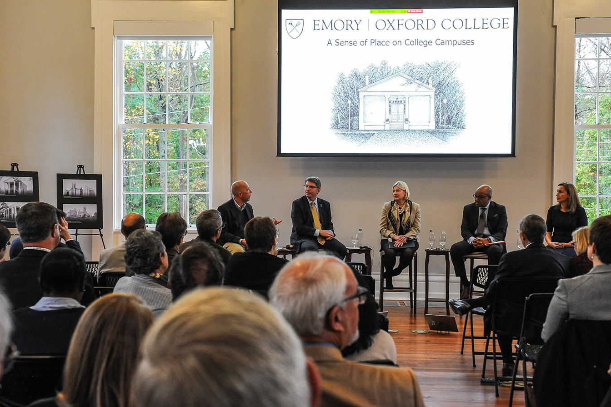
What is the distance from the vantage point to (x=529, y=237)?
142 inches

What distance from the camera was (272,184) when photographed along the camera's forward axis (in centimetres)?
710

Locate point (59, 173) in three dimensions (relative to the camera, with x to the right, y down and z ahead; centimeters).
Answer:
(-333, -41, 714)

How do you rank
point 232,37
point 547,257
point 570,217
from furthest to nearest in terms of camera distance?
point 232,37 > point 570,217 > point 547,257

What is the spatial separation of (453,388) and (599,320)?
56.0 inches

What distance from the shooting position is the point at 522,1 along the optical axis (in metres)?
6.73

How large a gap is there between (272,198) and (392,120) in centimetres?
188

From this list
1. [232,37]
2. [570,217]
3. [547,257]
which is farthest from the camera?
[232,37]

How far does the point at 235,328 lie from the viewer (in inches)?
21.5

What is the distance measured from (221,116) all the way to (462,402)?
494 cm

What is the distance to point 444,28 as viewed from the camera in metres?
6.64

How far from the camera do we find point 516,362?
10.3 feet

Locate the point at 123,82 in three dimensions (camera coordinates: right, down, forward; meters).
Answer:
(-2.51, -1.66, 7.27)

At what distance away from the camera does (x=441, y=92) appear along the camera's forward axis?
22.0ft

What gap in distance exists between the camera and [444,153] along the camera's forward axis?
670 centimetres

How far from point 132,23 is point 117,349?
6.72m

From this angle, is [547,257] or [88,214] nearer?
[547,257]

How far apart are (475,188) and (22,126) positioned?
20.1 feet

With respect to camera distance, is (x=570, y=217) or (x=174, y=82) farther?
(x=174, y=82)

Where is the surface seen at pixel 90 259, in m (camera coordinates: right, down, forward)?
(-2.91, 0.76, 7.13)

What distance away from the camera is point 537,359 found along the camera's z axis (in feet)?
8.04

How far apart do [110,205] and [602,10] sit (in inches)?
271

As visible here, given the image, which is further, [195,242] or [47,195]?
[47,195]
